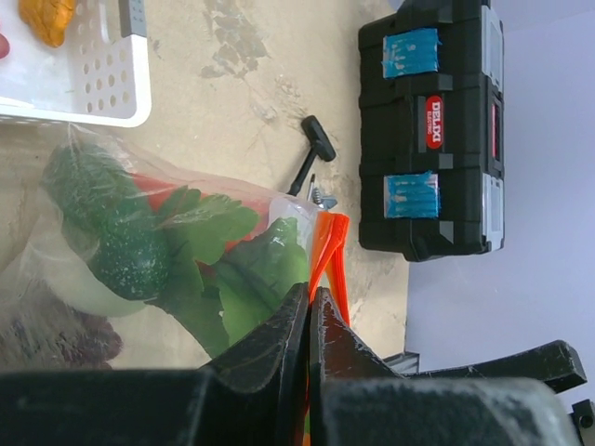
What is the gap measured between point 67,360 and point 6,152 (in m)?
0.16

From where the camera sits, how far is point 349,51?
2.191 feet

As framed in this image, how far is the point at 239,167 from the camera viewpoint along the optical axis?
47.8 centimetres

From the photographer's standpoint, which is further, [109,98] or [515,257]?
[515,257]

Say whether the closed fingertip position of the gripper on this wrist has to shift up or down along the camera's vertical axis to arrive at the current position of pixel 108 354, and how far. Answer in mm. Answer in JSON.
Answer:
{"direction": "down", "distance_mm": 81}

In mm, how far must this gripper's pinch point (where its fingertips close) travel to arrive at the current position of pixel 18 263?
262

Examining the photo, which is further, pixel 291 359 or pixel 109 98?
pixel 109 98

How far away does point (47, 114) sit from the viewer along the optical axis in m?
0.25

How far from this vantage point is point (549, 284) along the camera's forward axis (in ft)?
2.45

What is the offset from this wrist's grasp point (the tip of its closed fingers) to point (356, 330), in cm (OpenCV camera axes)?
(9.8, 16.1, 53.9)

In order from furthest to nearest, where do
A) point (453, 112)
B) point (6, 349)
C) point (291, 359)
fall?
point (453, 112), point (6, 349), point (291, 359)

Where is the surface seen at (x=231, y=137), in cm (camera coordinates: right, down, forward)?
(-7.5, -9.7, 46.8)

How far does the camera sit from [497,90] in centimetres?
63.9

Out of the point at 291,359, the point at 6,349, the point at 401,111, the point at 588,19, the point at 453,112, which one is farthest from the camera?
the point at 588,19

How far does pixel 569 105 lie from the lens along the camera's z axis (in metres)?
0.77

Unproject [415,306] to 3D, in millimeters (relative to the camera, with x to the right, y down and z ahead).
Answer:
(274, 193, 908)

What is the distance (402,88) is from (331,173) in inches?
6.77

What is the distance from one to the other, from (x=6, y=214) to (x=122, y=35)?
15.2 centimetres

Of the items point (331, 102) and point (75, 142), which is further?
point (331, 102)

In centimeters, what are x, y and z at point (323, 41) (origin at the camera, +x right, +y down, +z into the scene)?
(4.0, -27.7, 61.0)

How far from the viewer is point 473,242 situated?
0.57m

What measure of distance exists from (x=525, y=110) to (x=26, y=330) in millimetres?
911

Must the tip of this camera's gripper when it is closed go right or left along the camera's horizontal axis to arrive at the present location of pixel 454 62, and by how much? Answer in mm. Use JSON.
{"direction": "right", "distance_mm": 229}

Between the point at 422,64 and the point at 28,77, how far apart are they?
0.50m

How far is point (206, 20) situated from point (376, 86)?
12.41 inches

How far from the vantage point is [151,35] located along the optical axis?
0.39 metres

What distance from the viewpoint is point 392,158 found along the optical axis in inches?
24.99
